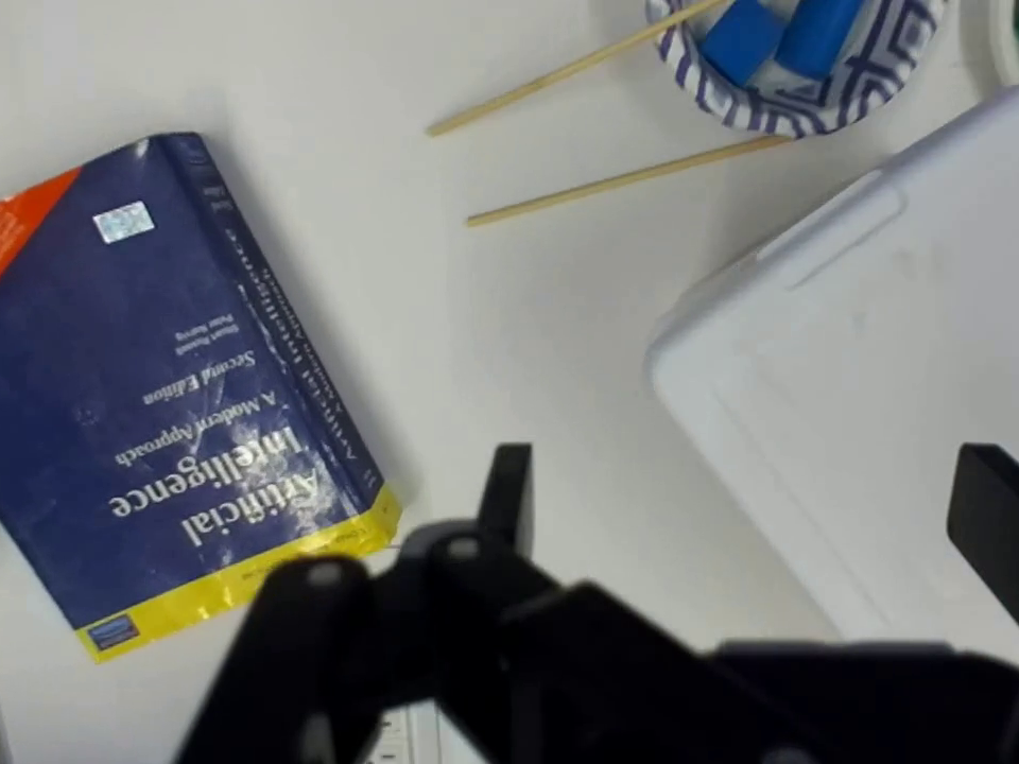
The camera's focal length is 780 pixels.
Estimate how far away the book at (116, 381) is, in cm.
40.3
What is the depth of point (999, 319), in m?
0.330
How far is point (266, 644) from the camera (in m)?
0.094
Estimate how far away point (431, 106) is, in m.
0.420
